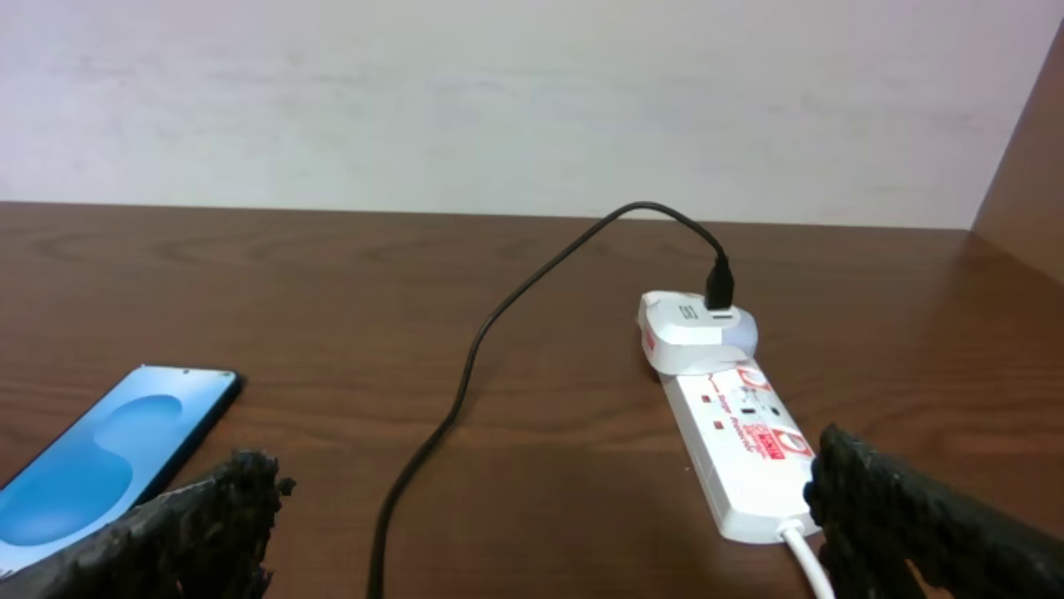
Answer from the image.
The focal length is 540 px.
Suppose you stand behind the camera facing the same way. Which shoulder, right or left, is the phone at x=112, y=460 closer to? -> Left
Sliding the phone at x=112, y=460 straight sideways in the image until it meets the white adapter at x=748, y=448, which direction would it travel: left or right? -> Right
